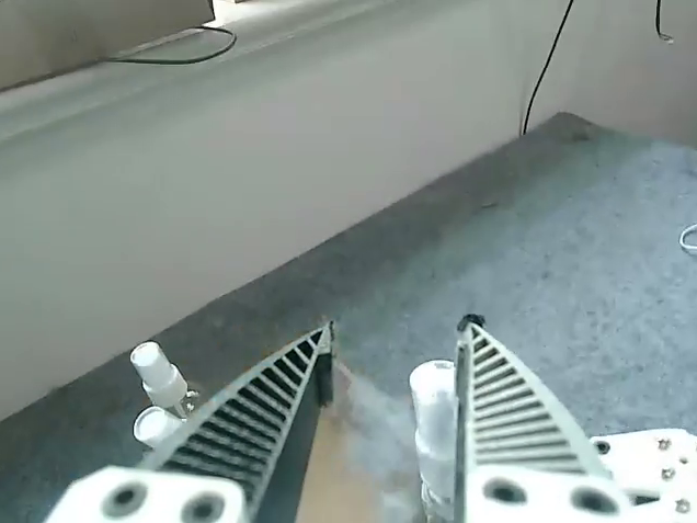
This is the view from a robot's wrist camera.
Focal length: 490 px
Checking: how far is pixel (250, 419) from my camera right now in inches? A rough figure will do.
4
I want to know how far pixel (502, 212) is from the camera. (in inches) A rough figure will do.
23
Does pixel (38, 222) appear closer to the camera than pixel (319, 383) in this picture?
No
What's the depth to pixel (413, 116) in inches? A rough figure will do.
23
